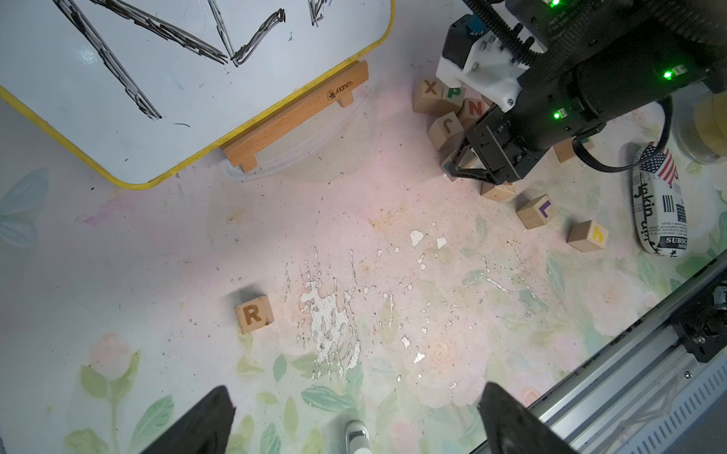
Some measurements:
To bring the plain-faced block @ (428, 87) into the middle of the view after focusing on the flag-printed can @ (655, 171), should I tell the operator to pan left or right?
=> left
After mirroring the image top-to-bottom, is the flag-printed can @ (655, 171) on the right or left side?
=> right
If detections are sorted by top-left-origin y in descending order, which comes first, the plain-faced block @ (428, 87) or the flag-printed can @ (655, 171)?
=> the flag-printed can
